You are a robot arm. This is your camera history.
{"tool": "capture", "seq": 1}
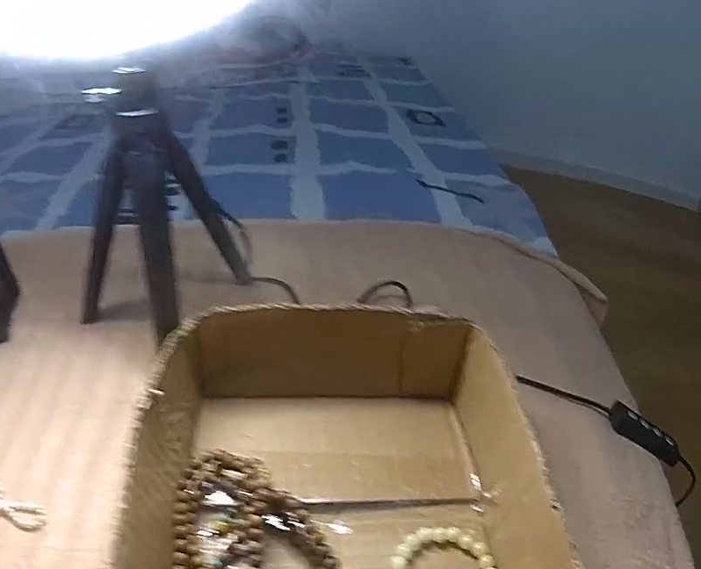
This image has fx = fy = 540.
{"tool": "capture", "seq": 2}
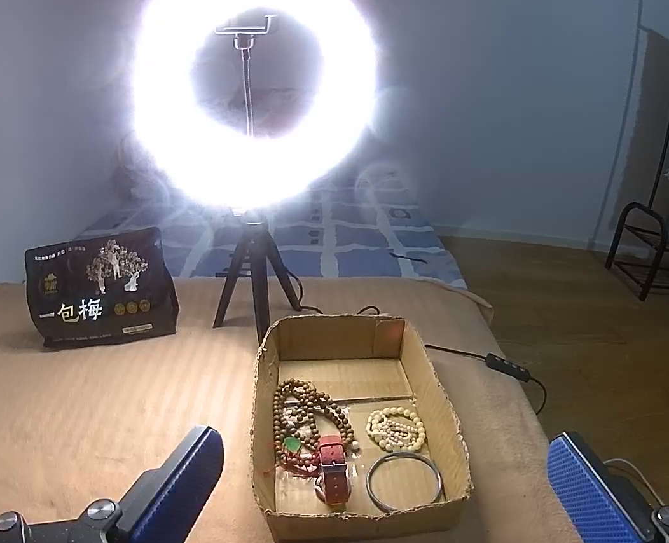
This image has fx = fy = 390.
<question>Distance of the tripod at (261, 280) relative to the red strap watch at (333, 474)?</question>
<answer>27.1 cm</answer>
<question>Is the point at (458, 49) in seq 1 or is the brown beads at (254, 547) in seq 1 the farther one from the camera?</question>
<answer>the point at (458, 49) in seq 1</answer>
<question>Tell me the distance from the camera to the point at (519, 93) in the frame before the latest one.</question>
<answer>153.2 cm</answer>
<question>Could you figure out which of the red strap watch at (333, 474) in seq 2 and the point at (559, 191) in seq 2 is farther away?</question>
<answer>the point at (559, 191) in seq 2</answer>
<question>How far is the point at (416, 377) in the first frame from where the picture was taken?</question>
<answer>31.8 cm</answer>
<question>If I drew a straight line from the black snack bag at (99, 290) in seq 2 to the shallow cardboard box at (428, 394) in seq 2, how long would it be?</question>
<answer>46.1 cm</answer>
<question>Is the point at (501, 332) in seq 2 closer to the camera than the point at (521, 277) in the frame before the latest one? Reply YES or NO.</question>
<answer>NO</answer>
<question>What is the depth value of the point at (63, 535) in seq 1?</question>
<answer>22.6 cm</answer>
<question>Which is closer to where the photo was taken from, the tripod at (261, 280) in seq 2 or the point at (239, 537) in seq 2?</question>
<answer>the point at (239, 537) in seq 2</answer>
